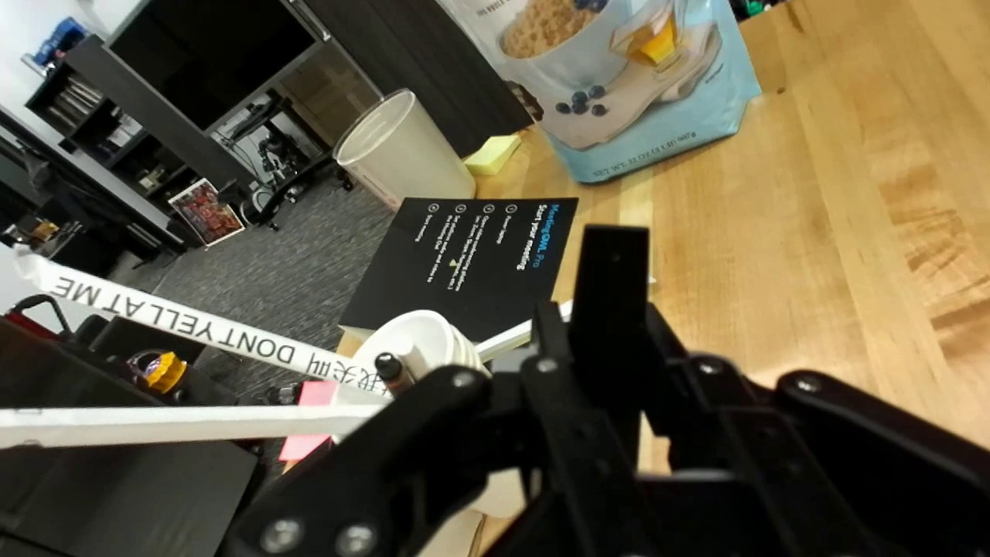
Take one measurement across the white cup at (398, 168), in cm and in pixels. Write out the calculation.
True size ≈ 9.0 cm
Edge pixels: (369, 189), (443, 136)
Size in the image = sqrt((443 - 369)^2 + (189 - 136)^2) = 91 px
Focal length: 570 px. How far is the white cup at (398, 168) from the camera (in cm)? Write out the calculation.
Depth = focal length * true size / size in the image = 570 * 9.0 / 91 = 56.4 cm
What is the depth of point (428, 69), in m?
0.906
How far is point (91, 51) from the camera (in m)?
4.393
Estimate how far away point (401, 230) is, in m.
0.528
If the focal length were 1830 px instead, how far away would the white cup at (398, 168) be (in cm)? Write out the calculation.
Depth = focal length * true size / size in the image = 1830 * 9.0 / 91 = 181.0 cm
